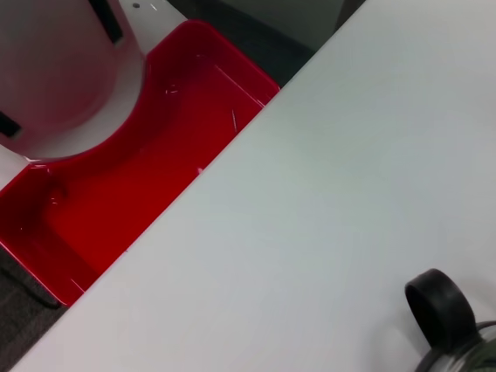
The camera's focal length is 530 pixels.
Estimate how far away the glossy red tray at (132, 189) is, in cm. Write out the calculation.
Real size ≈ 36.9 cm
Edges: (21, 263), (233, 46)
Apparent size = sqrt((233 - 21)^2 + (263 - 46)^2) = 303 px
Distance = focal length * real size / apparent size = 530 * 36.9 / 303 = 64.5 cm
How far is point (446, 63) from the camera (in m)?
0.23
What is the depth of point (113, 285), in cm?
19.9
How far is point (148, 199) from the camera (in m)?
0.70
